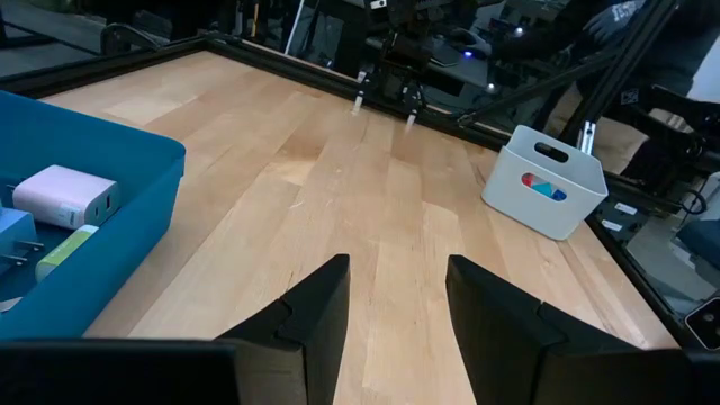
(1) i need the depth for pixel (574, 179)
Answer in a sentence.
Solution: The camera is separated from pixel (574, 179) by 0.606 meters.
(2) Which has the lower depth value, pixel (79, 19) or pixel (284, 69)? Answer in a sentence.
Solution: Of pixel (79, 19) and pixel (284, 69), the camera is closer to pixel (284, 69).
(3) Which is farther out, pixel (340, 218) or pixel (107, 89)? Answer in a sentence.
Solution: Given pixel (340, 218) and pixel (107, 89), the farther one from the lens is pixel (107, 89).
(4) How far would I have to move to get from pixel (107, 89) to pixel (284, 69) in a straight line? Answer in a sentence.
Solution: Taking depth into account, pixel (107, 89) and pixel (284, 69) are 0.332 meters apart.
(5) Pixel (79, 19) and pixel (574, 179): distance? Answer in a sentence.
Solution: A string stretched from pixel (79, 19) to pixel (574, 179) would measure 4.043 meters.
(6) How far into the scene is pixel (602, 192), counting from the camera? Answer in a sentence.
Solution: The picture puts pixel (602, 192) at a depth of 0.474 meters.
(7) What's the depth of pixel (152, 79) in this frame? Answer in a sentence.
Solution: The distance between the camera and pixel (152, 79) comes out to 0.511 meters.
